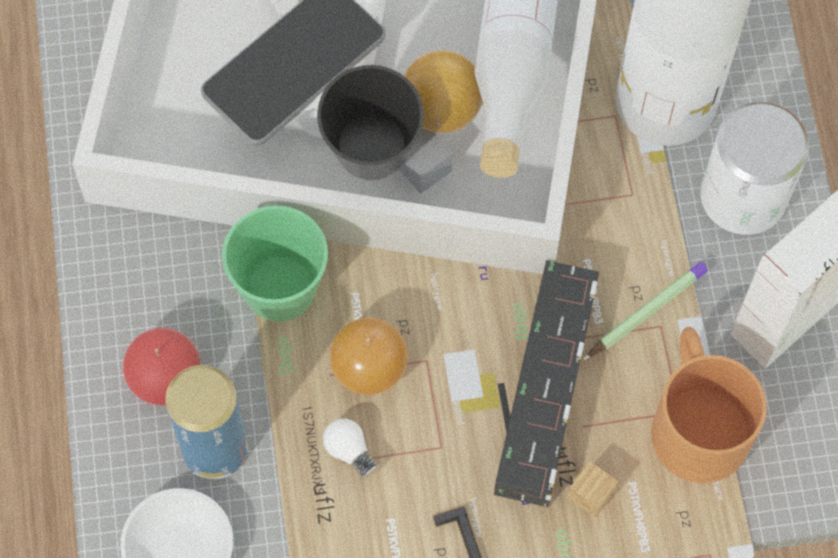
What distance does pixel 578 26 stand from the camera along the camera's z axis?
176.0 cm

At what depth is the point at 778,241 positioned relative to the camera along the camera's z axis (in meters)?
1.77

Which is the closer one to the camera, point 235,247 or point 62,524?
point 235,247

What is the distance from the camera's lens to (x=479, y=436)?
1704 mm

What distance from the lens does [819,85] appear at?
8.261ft

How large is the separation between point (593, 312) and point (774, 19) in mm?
326

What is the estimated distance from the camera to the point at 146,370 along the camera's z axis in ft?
5.47

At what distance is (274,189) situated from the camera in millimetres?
1702

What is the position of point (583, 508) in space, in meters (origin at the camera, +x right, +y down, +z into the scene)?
(0.132, 0.184, 1.681)

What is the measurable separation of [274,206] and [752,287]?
1.269ft

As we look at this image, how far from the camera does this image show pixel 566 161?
1713 millimetres

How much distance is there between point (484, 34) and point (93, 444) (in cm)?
46.1

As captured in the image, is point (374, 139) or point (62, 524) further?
point (62, 524)

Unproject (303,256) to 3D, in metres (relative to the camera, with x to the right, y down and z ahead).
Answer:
(-0.096, -0.018, 1.742)

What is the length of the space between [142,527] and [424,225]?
1.087 ft

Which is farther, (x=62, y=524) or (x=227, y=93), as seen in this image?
(x=62, y=524)

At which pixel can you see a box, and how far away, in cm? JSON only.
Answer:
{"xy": [546, 384], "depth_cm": 168.1}

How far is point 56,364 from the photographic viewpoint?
237.8 cm

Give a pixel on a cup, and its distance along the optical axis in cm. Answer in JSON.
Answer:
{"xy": [370, 119], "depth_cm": 175.2}
